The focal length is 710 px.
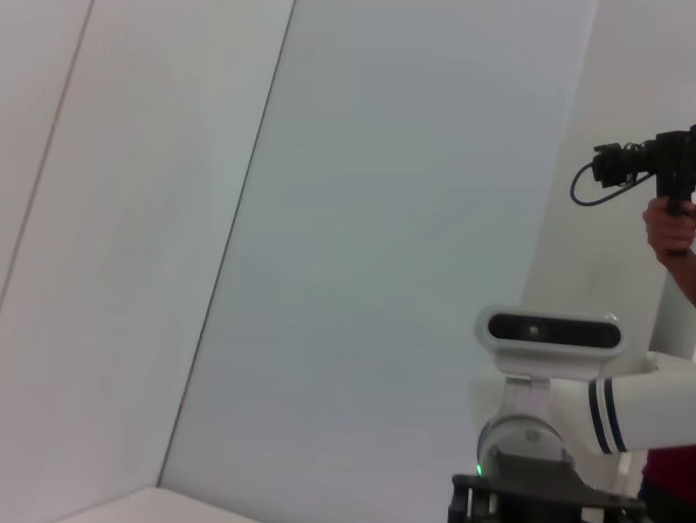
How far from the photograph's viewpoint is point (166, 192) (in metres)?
0.76

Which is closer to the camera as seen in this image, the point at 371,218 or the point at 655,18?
the point at 371,218

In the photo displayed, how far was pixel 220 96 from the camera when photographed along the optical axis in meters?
0.83

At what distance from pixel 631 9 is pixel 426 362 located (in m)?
1.54

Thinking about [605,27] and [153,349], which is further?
[605,27]

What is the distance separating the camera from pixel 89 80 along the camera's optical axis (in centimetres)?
59.7

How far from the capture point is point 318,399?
90.6cm

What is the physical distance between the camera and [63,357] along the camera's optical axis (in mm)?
653

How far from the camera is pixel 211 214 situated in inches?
34.49

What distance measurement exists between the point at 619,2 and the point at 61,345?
188.7 centimetres

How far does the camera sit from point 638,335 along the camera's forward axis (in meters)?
1.85

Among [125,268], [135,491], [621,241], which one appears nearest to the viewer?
[125,268]

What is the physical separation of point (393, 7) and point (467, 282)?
1.253 ft

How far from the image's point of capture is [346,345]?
0.91 meters

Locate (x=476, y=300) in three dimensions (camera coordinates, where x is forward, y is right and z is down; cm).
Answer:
(90.6, 16.3, 4.9)

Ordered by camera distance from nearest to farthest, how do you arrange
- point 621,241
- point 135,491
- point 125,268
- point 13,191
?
point 13,191, point 125,268, point 135,491, point 621,241

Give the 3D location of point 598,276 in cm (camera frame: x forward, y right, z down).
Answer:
(189.9, 66.2, 4.0)

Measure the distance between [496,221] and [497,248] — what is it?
35mm

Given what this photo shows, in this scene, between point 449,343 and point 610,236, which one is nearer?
point 449,343

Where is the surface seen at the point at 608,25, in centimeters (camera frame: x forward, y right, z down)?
(201.5, 73.1, -66.4)

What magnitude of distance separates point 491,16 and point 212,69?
0.39m

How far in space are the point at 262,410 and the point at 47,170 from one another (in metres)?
0.45

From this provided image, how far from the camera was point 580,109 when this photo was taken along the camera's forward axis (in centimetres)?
199.6
